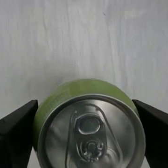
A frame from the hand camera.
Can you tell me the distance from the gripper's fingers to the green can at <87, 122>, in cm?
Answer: About 3.0 cm.
